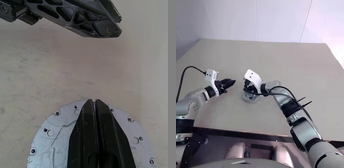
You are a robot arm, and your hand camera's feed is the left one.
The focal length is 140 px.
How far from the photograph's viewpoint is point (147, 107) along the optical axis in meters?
0.144

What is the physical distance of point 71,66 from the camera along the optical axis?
167 mm

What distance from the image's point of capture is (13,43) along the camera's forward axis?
0.184 meters

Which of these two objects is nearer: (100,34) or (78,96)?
(100,34)

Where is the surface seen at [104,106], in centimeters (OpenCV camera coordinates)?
(1.4, 1.6, 9.6)

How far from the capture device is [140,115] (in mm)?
138

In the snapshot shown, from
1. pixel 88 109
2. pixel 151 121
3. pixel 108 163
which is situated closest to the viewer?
pixel 108 163

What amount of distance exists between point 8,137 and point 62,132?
6.2cm

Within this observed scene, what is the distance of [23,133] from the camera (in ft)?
0.398

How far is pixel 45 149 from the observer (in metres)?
0.085

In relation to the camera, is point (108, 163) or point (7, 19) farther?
point (7, 19)

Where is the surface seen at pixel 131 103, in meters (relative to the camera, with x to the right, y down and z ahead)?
(0.049, 0.020, 0.145)

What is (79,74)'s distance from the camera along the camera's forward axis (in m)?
0.161

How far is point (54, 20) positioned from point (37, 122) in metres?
0.091

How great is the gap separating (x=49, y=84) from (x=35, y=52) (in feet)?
0.180

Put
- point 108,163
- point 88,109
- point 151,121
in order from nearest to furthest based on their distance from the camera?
point 108,163, point 88,109, point 151,121

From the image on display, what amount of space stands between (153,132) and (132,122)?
0.040 metres

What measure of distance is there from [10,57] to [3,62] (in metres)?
0.012

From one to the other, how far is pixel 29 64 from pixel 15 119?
0.230 ft

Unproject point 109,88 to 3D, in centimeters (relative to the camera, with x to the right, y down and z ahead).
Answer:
(2.8, 0.4, 15.3)

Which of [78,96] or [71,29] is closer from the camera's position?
[71,29]

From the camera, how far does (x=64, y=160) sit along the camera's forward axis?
0.251 feet

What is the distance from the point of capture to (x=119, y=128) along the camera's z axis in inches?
2.94
